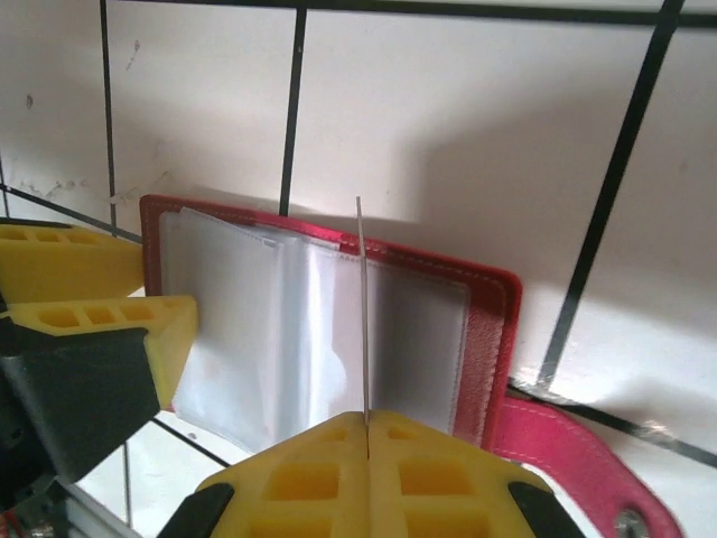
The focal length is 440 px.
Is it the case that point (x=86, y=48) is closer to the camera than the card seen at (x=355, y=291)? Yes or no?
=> no
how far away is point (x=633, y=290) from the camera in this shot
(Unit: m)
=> About 0.11 m from the camera.
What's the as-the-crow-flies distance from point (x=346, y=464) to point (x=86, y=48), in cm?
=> Roughly 21 cm.
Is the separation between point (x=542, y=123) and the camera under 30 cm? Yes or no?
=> yes
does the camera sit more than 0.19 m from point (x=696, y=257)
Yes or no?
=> no
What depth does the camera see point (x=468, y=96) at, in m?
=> About 0.12 m from the camera.
